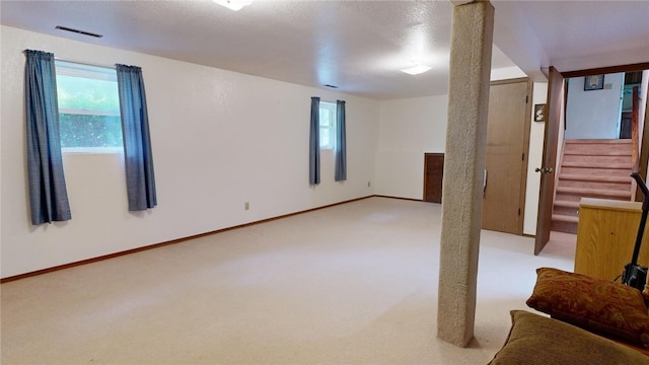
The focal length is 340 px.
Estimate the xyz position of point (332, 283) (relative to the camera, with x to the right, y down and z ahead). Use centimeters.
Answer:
(7, 87, 290)

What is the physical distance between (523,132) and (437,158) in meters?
2.47

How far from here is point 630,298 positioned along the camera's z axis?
146 centimetres

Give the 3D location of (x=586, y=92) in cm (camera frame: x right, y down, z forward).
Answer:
(525, -180, 674)

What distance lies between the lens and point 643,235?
7.12 ft

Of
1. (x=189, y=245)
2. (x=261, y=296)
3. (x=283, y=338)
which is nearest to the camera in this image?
(x=283, y=338)

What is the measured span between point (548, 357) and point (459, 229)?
0.94m

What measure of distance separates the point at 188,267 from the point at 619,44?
14.7 ft

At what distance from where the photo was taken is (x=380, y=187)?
7613 mm

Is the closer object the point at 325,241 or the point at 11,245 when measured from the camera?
the point at 11,245

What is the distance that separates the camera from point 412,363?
184 centimetres

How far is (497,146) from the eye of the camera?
458 centimetres

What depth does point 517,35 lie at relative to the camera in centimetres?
258

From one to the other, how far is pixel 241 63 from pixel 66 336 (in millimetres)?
3176

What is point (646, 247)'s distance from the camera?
2230 mm

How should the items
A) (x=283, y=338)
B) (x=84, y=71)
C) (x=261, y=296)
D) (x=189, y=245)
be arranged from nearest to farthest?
(x=283, y=338), (x=261, y=296), (x=84, y=71), (x=189, y=245)

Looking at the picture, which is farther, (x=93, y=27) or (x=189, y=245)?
(x=189, y=245)

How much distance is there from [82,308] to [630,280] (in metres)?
3.53

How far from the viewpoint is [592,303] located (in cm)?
145

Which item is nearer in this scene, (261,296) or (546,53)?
(261,296)

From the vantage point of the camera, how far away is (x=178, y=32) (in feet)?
9.71

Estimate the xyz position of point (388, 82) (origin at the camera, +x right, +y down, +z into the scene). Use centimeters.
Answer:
(101, -157, 530)

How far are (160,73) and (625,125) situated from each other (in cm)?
894
